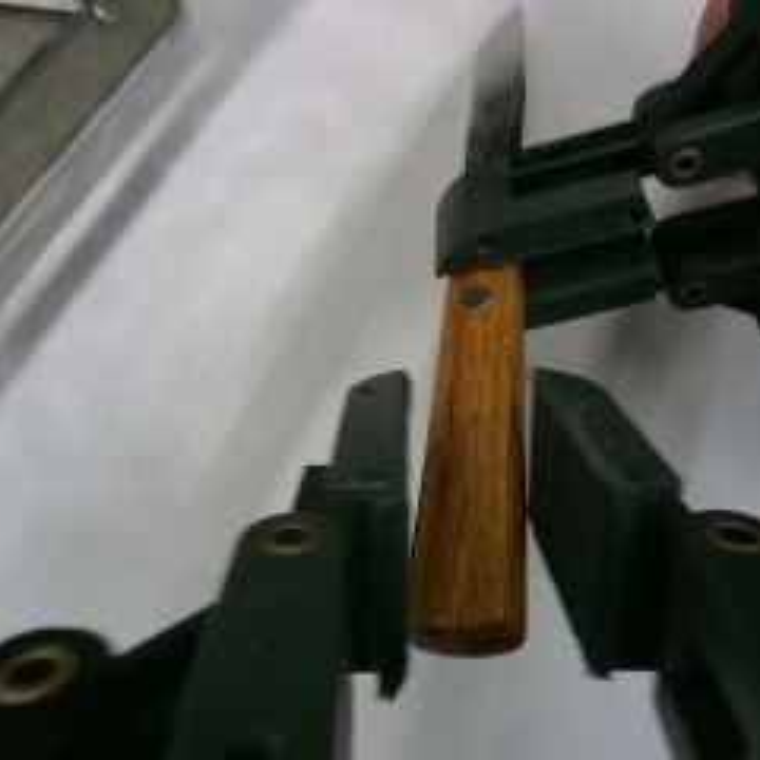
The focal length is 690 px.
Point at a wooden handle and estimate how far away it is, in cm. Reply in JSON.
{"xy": [467, 574], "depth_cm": 8.3}
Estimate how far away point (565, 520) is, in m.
0.081
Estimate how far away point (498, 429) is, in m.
0.094
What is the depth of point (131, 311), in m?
0.171
